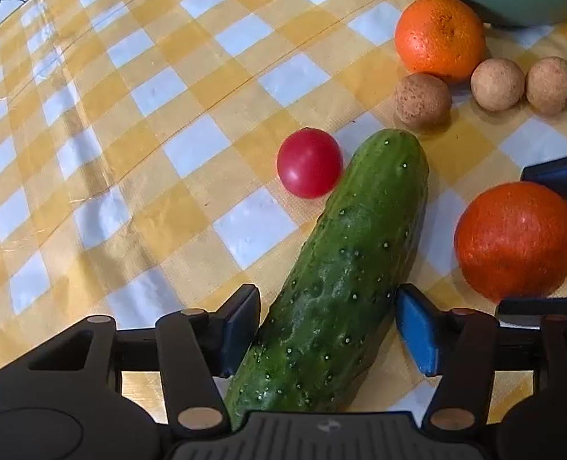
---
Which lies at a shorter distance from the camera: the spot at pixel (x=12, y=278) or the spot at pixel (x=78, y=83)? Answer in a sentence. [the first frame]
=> Weighing the spot at pixel (x=12, y=278) against the spot at pixel (x=78, y=83) for camera distance, the nearer is the spot at pixel (x=12, y=278).
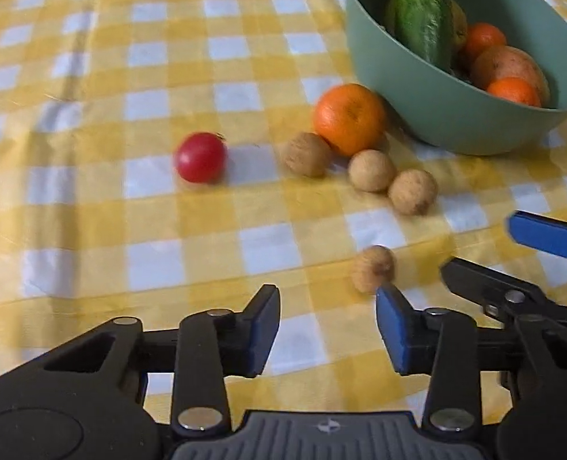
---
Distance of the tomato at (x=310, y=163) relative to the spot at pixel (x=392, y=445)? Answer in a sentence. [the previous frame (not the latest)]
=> The spot at pixel (x=392, y=445) and the tomato at (x=310, y=163) are 5.2 inches apart.
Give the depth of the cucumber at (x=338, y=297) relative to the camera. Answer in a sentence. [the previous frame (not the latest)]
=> Seen from the camera, the cucumber at (x=338, y=297) lies at a depth of 5.3 inches.
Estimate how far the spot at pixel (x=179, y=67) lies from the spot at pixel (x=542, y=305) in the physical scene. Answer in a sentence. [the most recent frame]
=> Measured point to point, the spot at pixel (x=542, y=305) and the spot at pixel (x=179, y=67) are 10.7 inches apart.
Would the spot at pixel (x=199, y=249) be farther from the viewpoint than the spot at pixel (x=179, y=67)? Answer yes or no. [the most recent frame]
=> no
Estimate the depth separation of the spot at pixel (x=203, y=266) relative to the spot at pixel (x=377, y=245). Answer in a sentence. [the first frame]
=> The extra depth of the spot at pixel (x=203, y=266) over the spot at pixel (x=377, y=245) is 2.0 inches.
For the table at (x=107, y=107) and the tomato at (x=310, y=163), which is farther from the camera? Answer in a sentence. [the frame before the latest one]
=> Depth comparison of the table at (x=107, y=107) and the tomato at (x=310, y=163): the farther is the table.
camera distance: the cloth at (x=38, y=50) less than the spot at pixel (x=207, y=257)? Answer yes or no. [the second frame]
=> no
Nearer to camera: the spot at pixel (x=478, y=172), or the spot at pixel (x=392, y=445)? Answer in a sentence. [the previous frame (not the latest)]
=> Of the spot at pixel (x=478, y=172) and the spot at pixel (x=392, y=445), the shallower in depth is the spot at pixel (x=392, y=445).
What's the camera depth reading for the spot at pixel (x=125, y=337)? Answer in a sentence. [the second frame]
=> Measured from the camera, the spot at pixel (x=125, y=337) is 3.6 inches away.
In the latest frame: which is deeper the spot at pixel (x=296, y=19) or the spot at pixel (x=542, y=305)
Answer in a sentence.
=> Comparing the spot at pixel (x=296, y=19) with the spot at pixel (x=542, y=305), the object at greater depth is the spot at pixel (x=296, y=19).
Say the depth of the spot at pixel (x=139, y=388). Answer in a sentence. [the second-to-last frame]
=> The spot at pixel (x=139, y=388) is at a depth of 6.8 inches.
